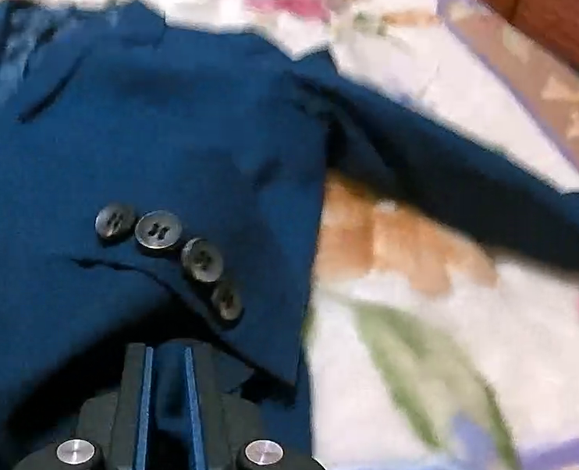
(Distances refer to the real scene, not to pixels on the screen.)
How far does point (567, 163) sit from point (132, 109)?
0.34 meters

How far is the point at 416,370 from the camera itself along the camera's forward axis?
0.634 feet

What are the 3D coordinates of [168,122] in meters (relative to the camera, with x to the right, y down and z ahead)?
(-0.067, -0.064, 0.263)

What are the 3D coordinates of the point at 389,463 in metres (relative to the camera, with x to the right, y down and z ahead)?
(0.040, 0.080, 0.159)

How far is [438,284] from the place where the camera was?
0.24 meters

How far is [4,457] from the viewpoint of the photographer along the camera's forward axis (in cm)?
11.4

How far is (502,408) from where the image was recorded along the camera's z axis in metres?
0.18

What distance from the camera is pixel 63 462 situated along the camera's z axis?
0.221 ft

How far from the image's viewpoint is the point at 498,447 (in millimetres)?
169

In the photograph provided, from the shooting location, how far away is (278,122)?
0.27 meters

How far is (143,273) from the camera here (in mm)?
149

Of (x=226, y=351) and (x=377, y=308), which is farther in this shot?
(x=377, y=308)

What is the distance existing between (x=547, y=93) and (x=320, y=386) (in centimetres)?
41.9

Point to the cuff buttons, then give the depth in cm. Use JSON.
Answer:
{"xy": [201, 261], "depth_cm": 15.5}

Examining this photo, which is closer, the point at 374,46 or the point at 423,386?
the point at 423,386

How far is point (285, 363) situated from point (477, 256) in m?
0.15

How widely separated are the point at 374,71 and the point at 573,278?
0.874 ft

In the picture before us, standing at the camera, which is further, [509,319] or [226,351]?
[509,319]
